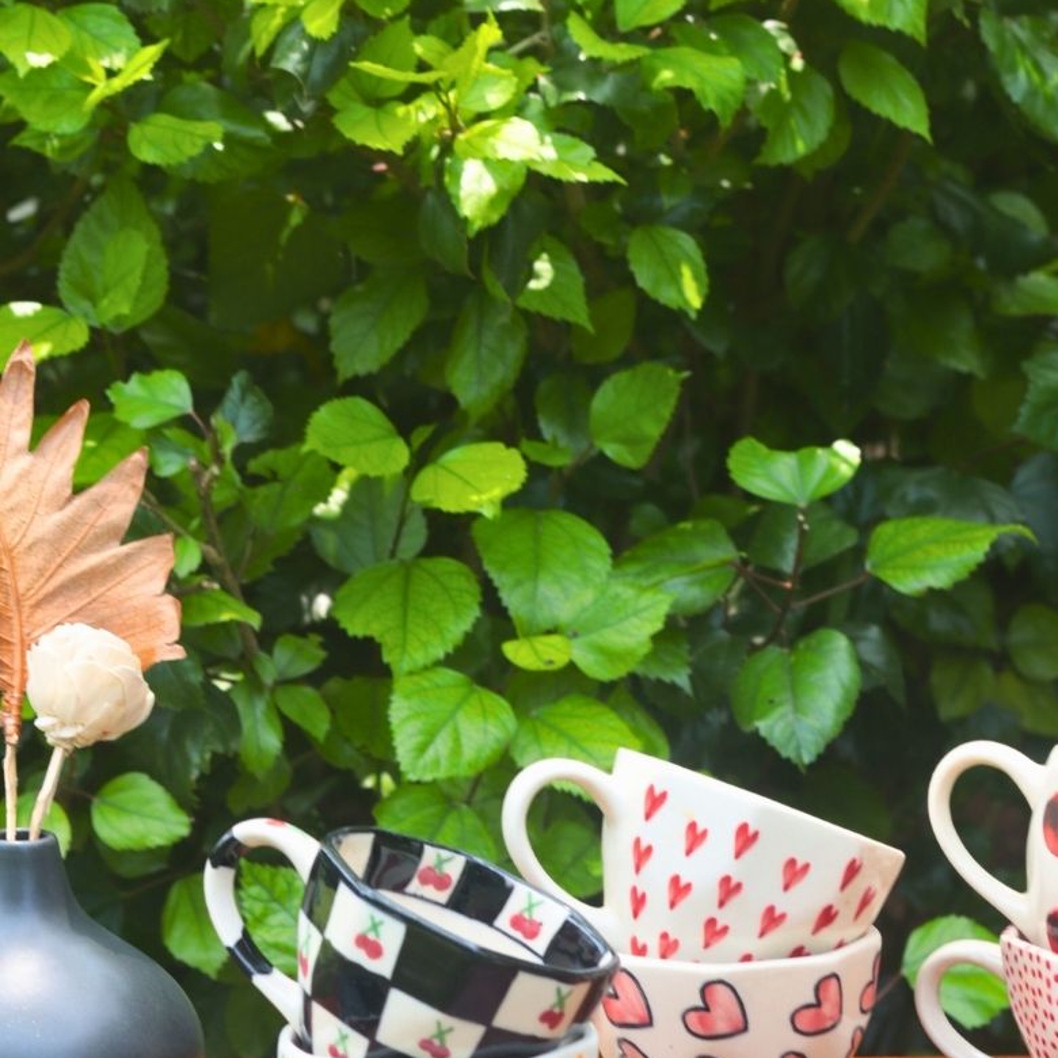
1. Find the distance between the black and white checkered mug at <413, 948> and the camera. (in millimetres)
approximately 959 mm
